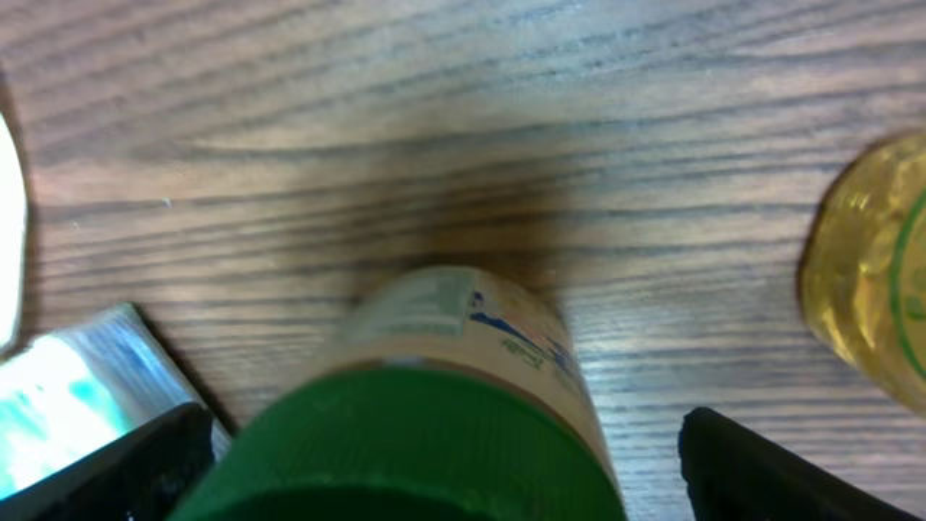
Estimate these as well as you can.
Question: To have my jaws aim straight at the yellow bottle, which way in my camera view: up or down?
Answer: up

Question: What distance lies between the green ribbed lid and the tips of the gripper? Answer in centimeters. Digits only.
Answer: 4.5

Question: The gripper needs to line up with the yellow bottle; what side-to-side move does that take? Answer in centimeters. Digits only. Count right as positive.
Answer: 8.6

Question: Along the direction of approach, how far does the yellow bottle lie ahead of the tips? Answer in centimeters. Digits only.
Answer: 1.8

